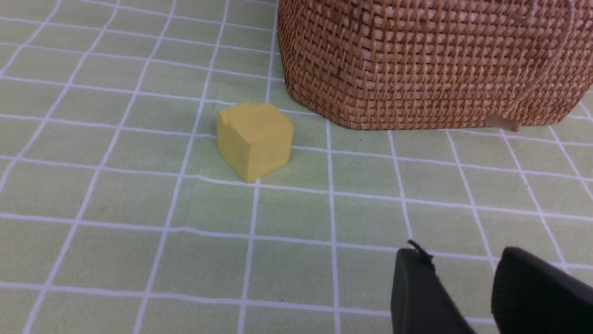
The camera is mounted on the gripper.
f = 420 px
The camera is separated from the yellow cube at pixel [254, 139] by 0.246 metres.
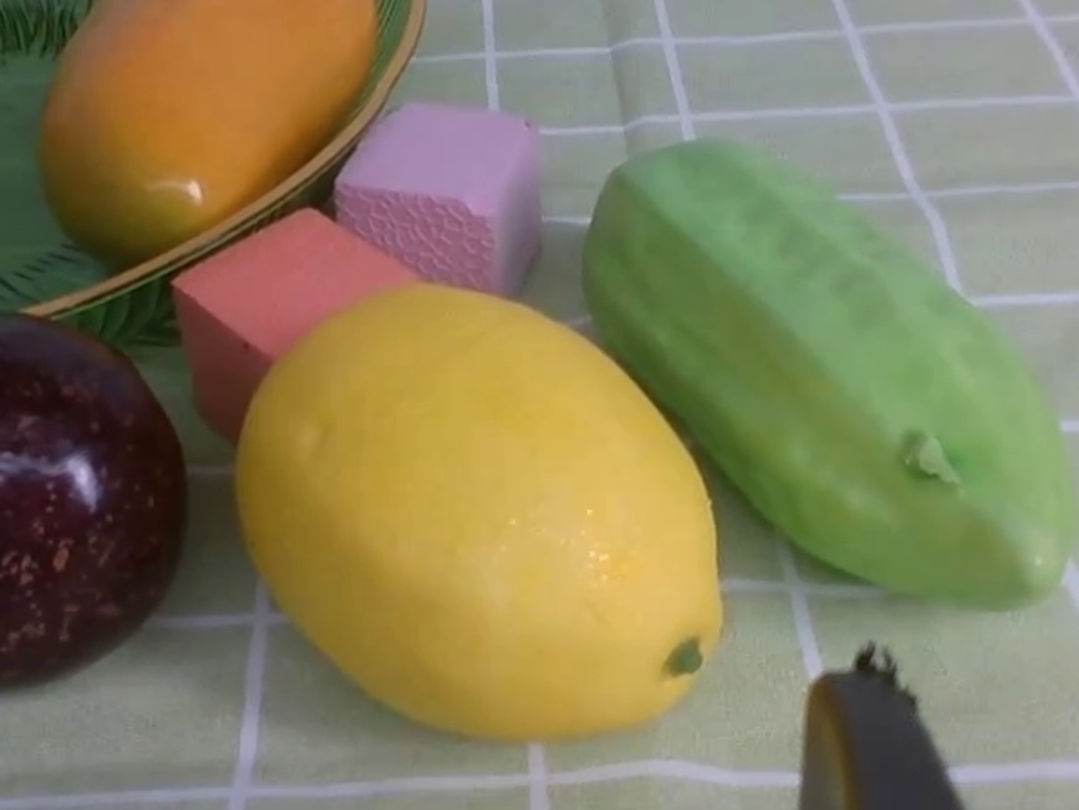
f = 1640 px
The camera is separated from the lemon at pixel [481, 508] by 0.254 metres.
